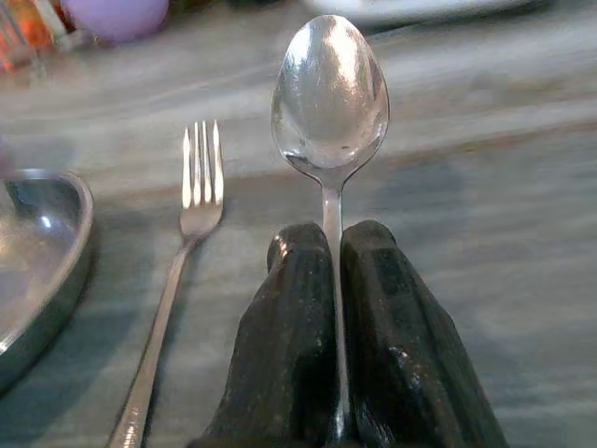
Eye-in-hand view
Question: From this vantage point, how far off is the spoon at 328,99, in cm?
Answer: The camera is 11.8 cm from the spoon at 328,99.

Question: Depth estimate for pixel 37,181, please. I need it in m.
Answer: 0.172 m from the camera.

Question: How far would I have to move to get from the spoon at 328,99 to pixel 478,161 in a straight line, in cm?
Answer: Straight line: 7.6 cm.

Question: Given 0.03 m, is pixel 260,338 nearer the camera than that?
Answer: no

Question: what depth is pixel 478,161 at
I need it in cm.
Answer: It's roughly 15.6 cm from the lens.

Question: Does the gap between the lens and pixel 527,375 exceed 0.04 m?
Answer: yes

